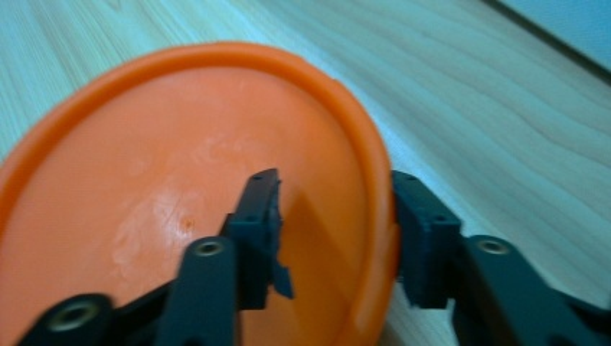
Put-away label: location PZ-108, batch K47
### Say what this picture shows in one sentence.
A dark robotic gripper has its two fingers on either side of the rim of a round orange dish-like object on a pale wood-grain surface.

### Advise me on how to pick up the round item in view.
Grip it gently by its raised rim and keep it level as you lift.

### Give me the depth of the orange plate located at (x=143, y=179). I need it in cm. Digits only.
12.4

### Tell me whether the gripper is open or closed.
The gripper is open, with a clear gap between its fingers.

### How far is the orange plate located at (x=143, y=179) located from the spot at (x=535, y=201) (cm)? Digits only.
14.9

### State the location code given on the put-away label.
The location code is PZ-108.

